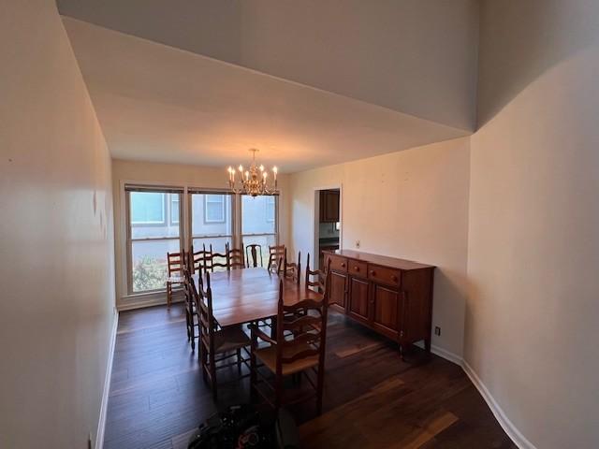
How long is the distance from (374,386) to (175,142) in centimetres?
333

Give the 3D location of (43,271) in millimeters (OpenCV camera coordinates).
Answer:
(-854, 158, 970)

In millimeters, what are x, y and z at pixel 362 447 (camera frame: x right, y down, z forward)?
(446, 1575, 2051)

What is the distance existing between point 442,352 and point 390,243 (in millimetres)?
1408

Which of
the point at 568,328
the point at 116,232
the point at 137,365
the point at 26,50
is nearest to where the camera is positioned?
the point at 26,50

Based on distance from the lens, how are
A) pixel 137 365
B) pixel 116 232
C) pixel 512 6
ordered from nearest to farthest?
1. pixel 512 6
2. pixel 137 365
3. pixel 116 232

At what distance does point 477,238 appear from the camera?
283 cm

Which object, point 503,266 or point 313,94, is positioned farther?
point 503,266

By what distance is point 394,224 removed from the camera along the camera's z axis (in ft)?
12.8

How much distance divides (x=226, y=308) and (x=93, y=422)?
3.79 ft

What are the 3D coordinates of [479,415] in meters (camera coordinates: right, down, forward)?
(1.46, 1.56, 2.36)

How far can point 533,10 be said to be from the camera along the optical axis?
215 cm

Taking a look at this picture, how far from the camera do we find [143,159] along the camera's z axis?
4527mm

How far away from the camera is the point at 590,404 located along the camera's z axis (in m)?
1.61

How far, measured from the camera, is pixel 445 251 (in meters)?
3.24

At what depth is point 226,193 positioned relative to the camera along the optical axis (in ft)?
18.0

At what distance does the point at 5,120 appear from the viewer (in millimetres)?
726

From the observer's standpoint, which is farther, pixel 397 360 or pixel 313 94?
pixel 397 360

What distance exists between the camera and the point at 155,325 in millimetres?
4035

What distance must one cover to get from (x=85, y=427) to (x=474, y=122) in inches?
150

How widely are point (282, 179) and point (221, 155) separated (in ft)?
7.22

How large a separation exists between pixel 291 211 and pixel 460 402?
440cm

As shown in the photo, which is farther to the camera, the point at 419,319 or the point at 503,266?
the point at 419,319
